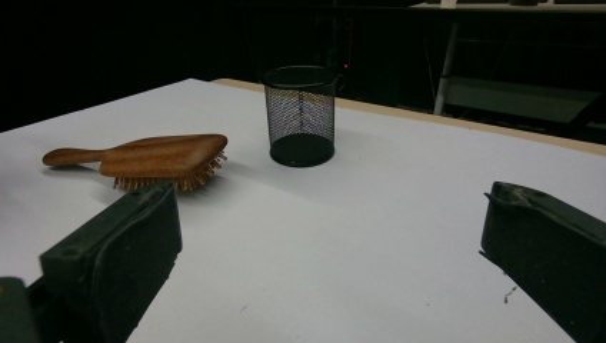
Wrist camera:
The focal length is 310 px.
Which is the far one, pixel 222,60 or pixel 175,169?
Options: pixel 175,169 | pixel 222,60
pixel 222,60
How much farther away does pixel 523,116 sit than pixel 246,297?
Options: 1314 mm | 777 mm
1314 mm
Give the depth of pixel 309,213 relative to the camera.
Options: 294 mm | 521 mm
294 mm
